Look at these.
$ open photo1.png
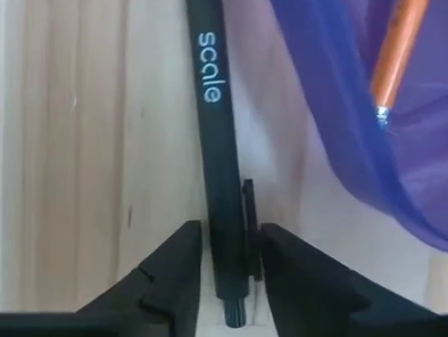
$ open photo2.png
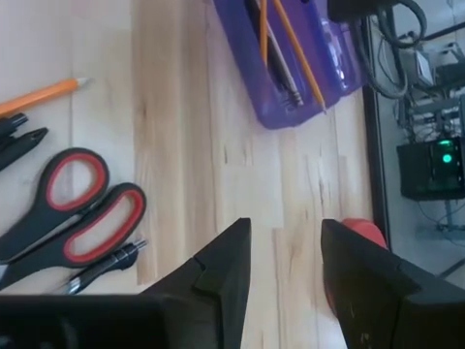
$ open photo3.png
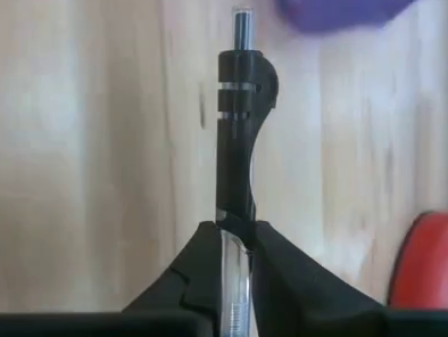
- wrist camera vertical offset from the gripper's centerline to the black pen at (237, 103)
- Should be 4.0 centimetres up.
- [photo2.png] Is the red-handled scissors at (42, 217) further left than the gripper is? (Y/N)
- Y
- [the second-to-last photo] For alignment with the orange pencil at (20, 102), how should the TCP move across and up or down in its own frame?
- 16.2 centimetres to the left and 3.0 centimetres up, roughly.
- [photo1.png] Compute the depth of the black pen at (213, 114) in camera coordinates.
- Estimated at 9.0 centimetres.
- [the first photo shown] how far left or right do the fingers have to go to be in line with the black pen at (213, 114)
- About 0.6 centimetres to the left.
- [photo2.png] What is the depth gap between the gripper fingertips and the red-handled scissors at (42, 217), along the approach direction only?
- Estimated 7.8 centimetres.
